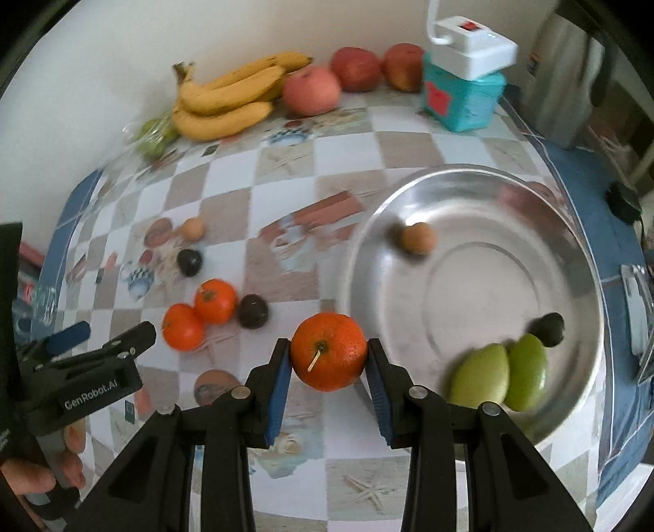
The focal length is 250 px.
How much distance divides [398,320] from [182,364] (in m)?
0.193

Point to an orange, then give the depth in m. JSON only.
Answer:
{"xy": [329, 350], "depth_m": 0.103}

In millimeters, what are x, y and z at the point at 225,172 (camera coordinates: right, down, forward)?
(-119, -129, 260)

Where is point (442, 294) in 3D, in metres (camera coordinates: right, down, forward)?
(0.090, 0.010, 0.180)

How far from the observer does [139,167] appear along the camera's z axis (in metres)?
0.327

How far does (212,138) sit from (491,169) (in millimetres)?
346

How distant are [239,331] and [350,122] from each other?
0.855ft

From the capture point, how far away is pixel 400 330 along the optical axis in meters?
0.176

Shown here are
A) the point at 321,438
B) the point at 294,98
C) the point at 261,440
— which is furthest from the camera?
the point at 294,98

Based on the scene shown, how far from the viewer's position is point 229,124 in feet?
0.876

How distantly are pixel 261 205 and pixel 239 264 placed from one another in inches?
2.47

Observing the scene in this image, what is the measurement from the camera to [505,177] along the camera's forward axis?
0.167 meters

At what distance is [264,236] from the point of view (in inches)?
8.73

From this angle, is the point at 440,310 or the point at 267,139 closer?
the point at 440,310

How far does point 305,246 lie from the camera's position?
0.211m

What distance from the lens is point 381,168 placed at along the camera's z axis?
22.6 cm

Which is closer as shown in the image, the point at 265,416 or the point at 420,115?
the point at 265,416

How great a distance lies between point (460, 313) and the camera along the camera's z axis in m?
0.173
